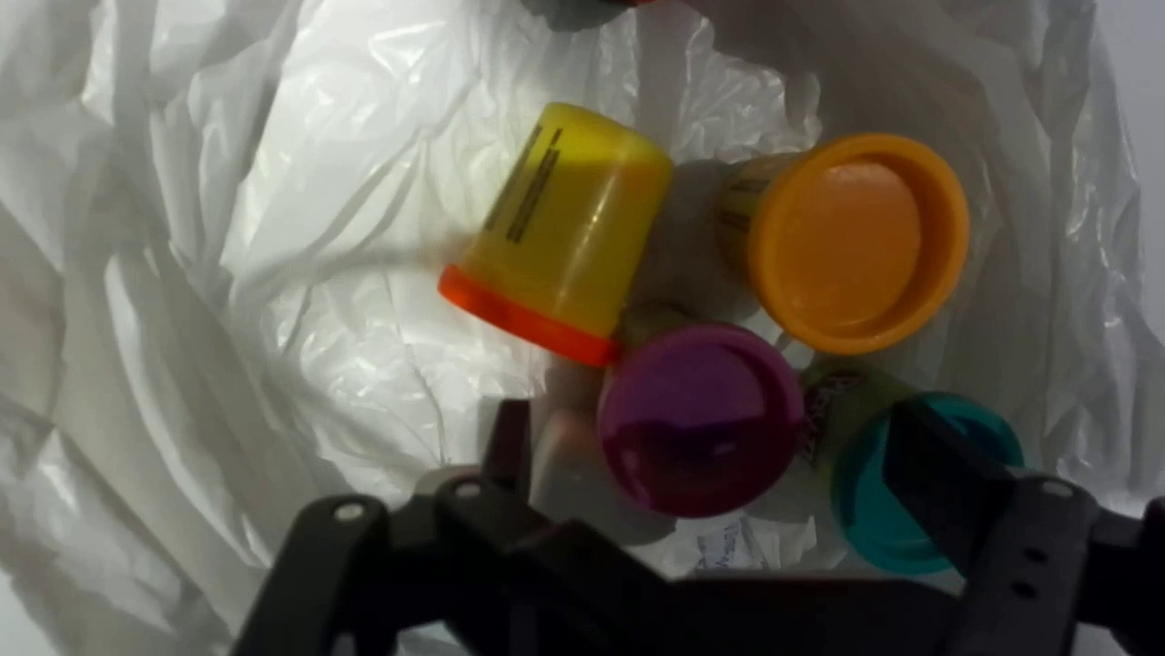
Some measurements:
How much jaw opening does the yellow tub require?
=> 0.040 meters.
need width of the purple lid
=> 0.052 meters.
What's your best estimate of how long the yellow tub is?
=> 0.058 meters.
